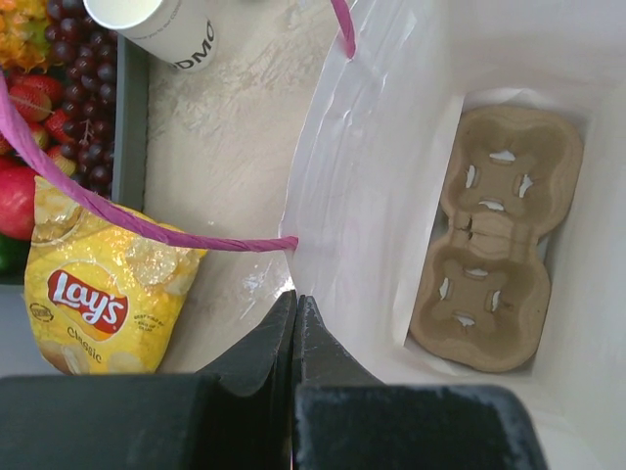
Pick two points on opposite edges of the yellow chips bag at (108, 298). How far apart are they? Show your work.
Physical size ≈ 14.9 cm
Edge pixels: (27, 265), (173, 325)
Size in pixels = √((173 - 27)² + (325 - 265)²) = 158 px
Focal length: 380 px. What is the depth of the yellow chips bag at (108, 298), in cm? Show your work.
Depth = focal length × physical size / size in pixels = 380 × 14.9 / 158 = 35.8 cm
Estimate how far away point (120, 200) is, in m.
0.376
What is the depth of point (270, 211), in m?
0.403
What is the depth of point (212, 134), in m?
0.422
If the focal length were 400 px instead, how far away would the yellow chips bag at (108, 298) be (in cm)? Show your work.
Depth = focal length × physical size / size in pixels = 400 × 14.9 / 158 = 37.7 cm
